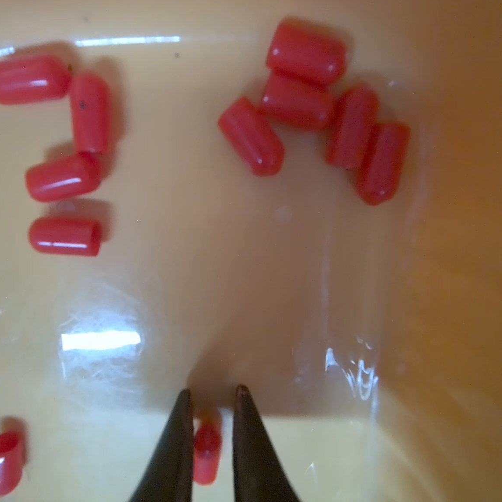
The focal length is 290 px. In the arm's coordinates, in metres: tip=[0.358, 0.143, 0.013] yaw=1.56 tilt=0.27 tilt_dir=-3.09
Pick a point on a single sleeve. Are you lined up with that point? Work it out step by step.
Single sleeve: pixel (206, 453)
Where the gripper would land: (214, 401)
Error right in the image ~ -0.002 m
Error up in the image ~ -0.016 m
Image right, in the arm's axes = (cos(yaw), sin(yaw)) = (cos(1.56), sin(1.56)) = (0.011, 1.000)
Image up, in the arm's axes = (-sin(yaw), cos(yaw)) = (-1.000, 0.011)
Move = error right * image right + error up * image up = -0.002 * (0.011, 1.000) + (-0.016) * (-1.000, 0.011) = (0.016, -0.002) m
New position = tip + move = (0.358, 0.143) + (0.016, -0.002) = (0.374, 0.141) m
Length of the move = sqrt(0.016**2 + (-0.002)**2) = 0.016 m
Lined up (within 0.02 m)? 0.016 < 0.02, so yes
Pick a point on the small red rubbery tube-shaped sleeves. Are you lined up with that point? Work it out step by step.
Small red rubbery tube-shaped sleeves: pixel (300, 99)
Where the gripper would land: (214, 401)
Error right in the image ~ 0.021 m
Error up in the image ~ 0.085 m
Image right, in the arm's axes = (cos(yaw), sin(yaw)) = (cos(1.56), sin(1.56)) = (0.011, 1.000)
Image up, in the arm's axes = (-sin(yaw), cos(yaw)) = (-1.000, 0.011)
Move = error right * image right + error up * image up = 0.021 * (0.011, 1.000) + 0.085 * (-1.000, 0.011) = (-0.085, 0.022) m
New position = tip + move = (0.358, 0.143) + (-0.085, 0.022) = (0.273, 0.165) m
Length of the move = sqrt((-0.085)**2 + 0.022**2) = 0.088 m
Lined up (within 0.02 m)? 0.088 >= 0.02, so no
